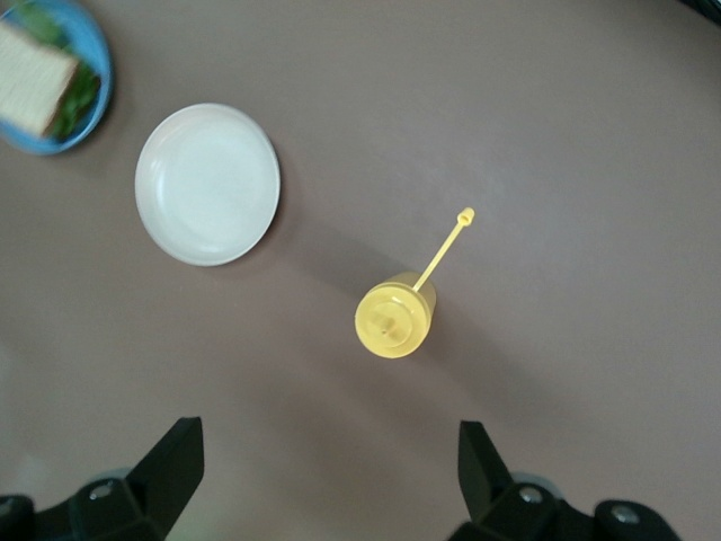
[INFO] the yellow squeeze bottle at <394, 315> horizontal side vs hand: Right.
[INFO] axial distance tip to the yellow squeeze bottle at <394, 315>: 0.196 m.
